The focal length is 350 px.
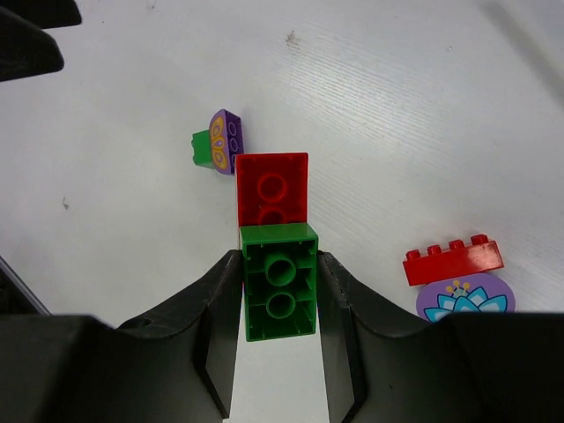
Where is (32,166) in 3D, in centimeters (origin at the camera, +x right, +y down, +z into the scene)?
(-35.1, -6.1, 48.9)

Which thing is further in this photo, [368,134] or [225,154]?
[225,154]

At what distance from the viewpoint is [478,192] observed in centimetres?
26.5

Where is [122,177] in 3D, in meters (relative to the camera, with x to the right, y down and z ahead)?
(-0.189, -0.039, 0.417)

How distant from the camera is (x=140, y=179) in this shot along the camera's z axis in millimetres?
404

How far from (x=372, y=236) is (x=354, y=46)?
169 millimetres

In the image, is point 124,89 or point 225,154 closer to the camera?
point 225,154

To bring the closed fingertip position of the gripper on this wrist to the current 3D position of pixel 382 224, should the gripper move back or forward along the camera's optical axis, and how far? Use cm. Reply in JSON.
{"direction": "forward", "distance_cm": 14.4}

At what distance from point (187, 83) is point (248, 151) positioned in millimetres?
113

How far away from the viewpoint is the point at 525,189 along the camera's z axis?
25.2 centimetres

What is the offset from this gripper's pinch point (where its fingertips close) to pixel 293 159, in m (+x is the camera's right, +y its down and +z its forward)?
(0.007, -0.043, 0.003)

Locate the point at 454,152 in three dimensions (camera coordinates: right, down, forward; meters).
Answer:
(0.138, -0.045, 0.272)

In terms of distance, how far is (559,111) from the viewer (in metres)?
0.246

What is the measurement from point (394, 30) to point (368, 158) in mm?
111

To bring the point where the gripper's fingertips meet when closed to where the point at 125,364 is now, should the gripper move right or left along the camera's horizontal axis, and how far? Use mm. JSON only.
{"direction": "left", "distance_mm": 21}

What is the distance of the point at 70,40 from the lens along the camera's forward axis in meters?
0.464

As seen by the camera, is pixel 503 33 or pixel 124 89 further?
pixel 124 89

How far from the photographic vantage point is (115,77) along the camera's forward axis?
42.7 centimetres

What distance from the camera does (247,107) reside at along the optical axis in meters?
0.349

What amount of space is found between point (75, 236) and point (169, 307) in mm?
433

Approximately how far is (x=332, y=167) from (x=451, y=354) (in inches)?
11.11

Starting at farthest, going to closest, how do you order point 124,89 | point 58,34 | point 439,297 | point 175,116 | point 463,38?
1. point 58,34
2. point 124,89
3. point 175,116
4. point 463,38
5. point 439,297

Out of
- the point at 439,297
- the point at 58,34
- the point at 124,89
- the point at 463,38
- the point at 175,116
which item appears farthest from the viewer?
the point at 58,34

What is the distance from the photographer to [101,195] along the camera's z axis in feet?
1.410

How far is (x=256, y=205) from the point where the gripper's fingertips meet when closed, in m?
0.026

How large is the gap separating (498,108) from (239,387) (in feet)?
1.104

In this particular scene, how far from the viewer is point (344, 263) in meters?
0.305
